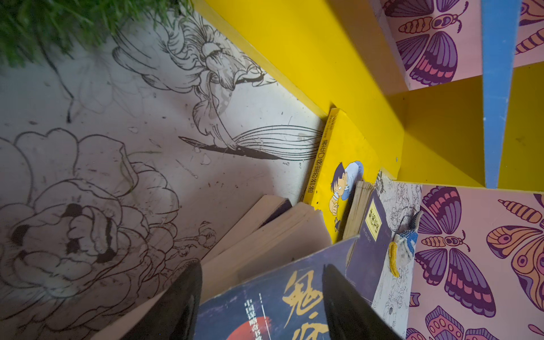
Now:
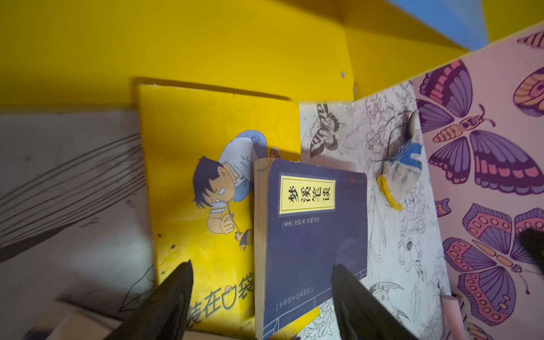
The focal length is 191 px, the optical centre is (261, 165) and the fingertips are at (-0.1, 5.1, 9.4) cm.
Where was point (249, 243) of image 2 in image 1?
[338, 229]
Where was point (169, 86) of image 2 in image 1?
[347, 117]
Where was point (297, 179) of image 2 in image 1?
[374, 206]
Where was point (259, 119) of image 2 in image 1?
[365, 159]
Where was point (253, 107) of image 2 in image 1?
[367, 150]
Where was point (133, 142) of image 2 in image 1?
[313, 133]
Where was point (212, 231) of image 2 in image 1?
[329, 208]
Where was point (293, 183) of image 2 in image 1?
[373, 207]
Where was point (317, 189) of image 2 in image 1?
[376, 221]
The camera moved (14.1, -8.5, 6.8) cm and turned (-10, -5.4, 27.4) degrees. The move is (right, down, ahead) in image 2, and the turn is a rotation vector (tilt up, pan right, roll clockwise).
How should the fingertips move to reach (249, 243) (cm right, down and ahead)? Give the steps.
Same point in image 1: (338, 229)
Lens distortion: small
Without the rotation = (338, 229) rotated by (10, 5.4, -27.4) degrees = (371, 150)
Shift in x = 371 - 249 = 122 px
Pixels from centre = 371 - 261 = 110 px
Depth = (focal length * move right - pixels from centre * move ahead) / shift = (191 * 14.1 - 110 * 6.8) / 122 = (2693.1 - 748) / 122 = 1945.1 / 122 = 15.9 cm
Right of the camera ≈ -1.0 cm
Down from the camera ≈ 6.1 cm
From the fingertips = (right, down, depth) - fingertips = (-1.0, 6.1, 15.9) - (-0.1, 5.1, 9.4) = (-0.9, 1.0, 6.5) cm
If I closed now, would that point be between the fingertips? no
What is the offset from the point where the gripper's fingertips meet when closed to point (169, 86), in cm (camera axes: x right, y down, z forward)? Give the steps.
Same point in image 1: (347, 117)
Lens distortion: small
Without the rotation = (347, 117) rotated by (10, 5.4, -27.4) degrees = (332, 33)
Shift in x = 332 - 169 = 163 px
Pixels from centre = 332 - 261 = 71 px
Depth = (focal length * move right - pixels from centre * move ahead) / shift = (191 * 14.1 - 71 * 6.8) / 163 = (2693.1 - 482.8) / 163 = 2210.3 / 163 = 13.6 cm
Right of the camera ≈ -6.6 cm
Down from the camera ≈ -5.3 cm
From the fingertips = (right, down, depth) - fingertips = (-6.6, -5.3, 13.6) - (-0.1, 5.1, 9.4) = (-6.5, -10.4, 4.2) cm
If I closed now, would that point be between the fingertips? no
